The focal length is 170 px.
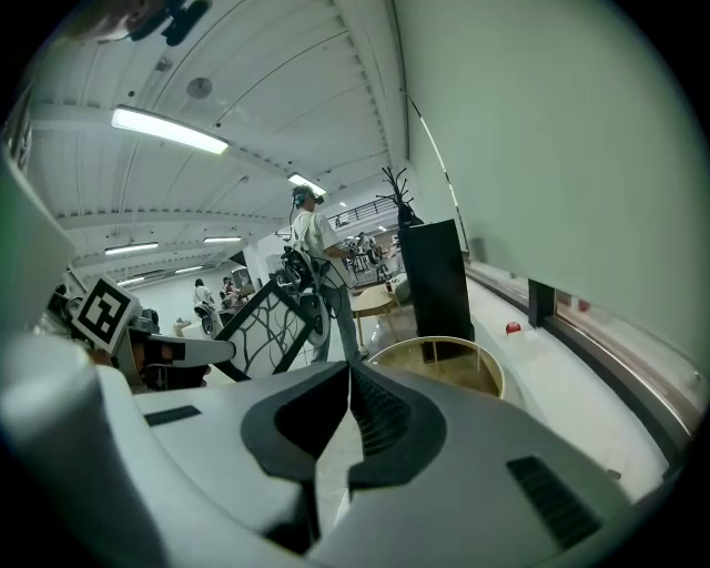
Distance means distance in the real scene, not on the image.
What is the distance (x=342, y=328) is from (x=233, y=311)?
2.84 m

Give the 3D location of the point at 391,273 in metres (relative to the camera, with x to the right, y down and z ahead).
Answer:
(0.837, -0.201, 3.584)

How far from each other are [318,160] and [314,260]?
7.932 feet

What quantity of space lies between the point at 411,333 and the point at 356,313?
2.162 feet

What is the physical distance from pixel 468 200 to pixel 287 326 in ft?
4.67

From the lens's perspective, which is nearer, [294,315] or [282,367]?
[282,367]

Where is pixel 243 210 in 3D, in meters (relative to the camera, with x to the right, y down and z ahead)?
(-2.616, -1.746, 3.453)

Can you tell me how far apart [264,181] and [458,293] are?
3518 mm

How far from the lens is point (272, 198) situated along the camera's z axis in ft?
11.26

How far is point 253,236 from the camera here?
15.054 feet

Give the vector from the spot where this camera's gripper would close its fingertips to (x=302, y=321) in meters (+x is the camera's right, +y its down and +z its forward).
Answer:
(-0.079, 0.013, 0.172)

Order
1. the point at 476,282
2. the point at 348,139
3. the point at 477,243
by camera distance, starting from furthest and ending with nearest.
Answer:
the point at 348,139, the point at 476,282, the point at 477,243

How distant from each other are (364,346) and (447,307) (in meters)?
1.03

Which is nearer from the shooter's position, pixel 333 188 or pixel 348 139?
pixel 348 139

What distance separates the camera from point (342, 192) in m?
4.14

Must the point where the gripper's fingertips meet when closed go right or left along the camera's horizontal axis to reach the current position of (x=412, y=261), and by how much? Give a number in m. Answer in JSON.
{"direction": "right", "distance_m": 0.415}

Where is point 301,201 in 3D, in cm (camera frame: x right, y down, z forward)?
(-43.8, -69.8, 132.7)

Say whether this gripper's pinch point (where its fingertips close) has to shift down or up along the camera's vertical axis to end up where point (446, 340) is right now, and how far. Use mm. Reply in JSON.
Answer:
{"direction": "down", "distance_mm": 249}

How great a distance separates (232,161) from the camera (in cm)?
171.9

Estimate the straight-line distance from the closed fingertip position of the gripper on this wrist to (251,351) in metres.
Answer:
0.17

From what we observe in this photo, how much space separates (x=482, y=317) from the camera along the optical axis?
0.93 meters

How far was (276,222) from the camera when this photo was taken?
460.9 cm

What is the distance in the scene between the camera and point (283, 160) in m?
2.29

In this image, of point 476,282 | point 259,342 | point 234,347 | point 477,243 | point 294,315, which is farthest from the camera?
point 476,282

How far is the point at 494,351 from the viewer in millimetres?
696

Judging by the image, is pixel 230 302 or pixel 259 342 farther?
pixel 230 302

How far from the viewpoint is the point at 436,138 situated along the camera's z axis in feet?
3.67
